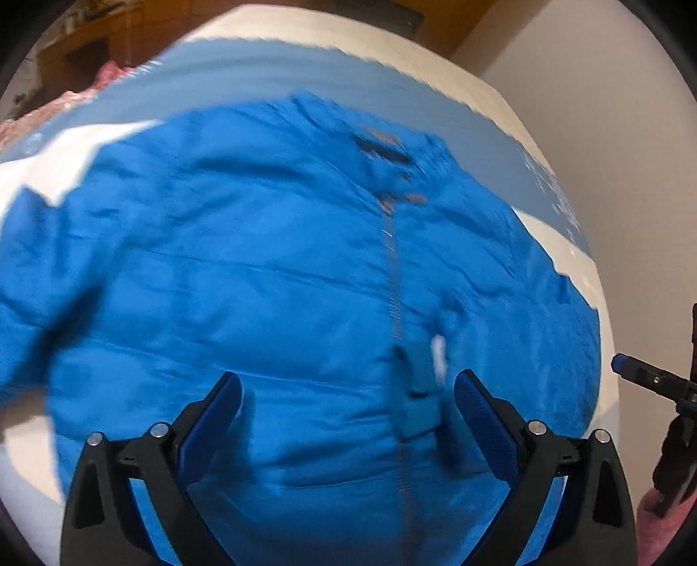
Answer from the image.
Prompt: How far from the camera would you say pixel (310, 390) is?
Response: about 5 inches

Prompt: How far does pixel (122, 231) sit from pixel (310, 390)?
Response: about 6 inches

Prompt: Give me the difference in range between pixel (445, 188) and pixel (504, 363), the first being farther.
Response: about 2 inches

